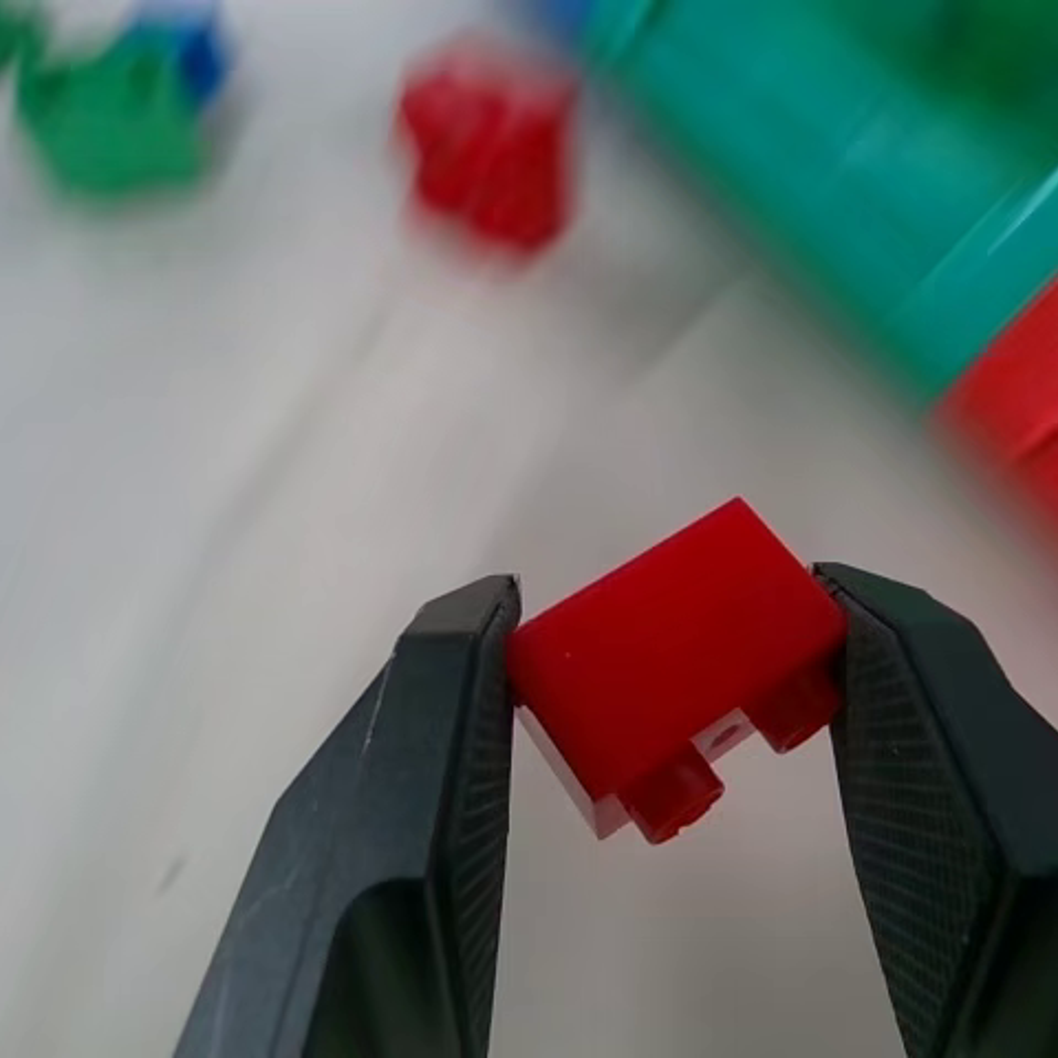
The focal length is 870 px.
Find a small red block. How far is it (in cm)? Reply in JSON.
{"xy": [675, 657], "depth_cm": 8.7}
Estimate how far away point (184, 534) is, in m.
0.150
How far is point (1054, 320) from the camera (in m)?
0.125
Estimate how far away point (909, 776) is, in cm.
7.1
